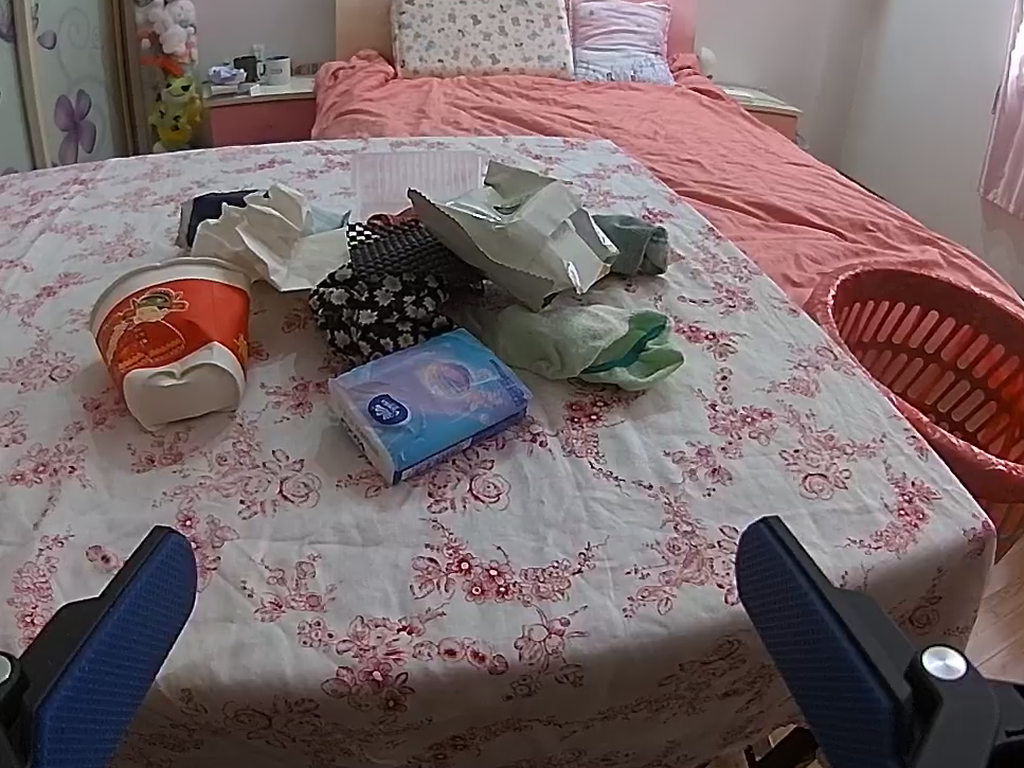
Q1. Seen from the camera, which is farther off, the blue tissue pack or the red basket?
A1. The red basket.

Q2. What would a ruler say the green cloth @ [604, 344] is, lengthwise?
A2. 100 millimetres.

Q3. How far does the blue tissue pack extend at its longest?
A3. 75 millimetres.

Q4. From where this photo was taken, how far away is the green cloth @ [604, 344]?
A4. 309 millimetres.

